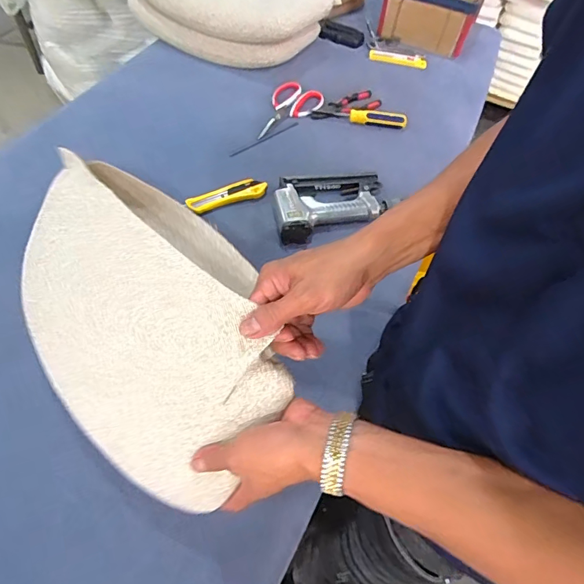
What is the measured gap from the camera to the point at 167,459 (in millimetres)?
412

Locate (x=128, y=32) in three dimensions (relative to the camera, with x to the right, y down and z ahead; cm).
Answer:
(-60.9, -96.7, 159.0)

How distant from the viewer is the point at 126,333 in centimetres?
42.8

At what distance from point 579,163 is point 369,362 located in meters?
0.396

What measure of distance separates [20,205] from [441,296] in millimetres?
675

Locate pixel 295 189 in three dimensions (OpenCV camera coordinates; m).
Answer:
(0.005, -0.170, 0.710)

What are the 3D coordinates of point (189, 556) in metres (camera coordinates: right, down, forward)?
(-0.108, 0.278, 0.449)

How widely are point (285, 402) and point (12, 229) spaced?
22.17 inches

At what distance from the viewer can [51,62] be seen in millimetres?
1792

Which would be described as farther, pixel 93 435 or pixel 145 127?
pixel 145 127

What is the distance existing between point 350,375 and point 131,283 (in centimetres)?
30.5

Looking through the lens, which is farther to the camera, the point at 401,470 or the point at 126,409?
the point at 126,409

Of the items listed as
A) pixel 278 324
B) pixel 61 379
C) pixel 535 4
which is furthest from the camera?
pixel 535 4

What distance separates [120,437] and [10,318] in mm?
303

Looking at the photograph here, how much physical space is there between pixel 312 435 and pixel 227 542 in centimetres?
21.5

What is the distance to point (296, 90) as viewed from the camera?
3.016 ft

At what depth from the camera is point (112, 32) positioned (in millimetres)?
1583

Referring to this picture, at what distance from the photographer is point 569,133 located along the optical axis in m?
0.235

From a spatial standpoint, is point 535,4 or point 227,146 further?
point 535,4

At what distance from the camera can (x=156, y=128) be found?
84.5 cm

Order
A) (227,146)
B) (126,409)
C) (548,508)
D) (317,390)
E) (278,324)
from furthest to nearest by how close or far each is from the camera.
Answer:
(227,146), (317,390), (126,409), (278,324), (548,508)

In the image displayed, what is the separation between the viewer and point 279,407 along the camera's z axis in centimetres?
37.3

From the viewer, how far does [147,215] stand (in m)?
0.526
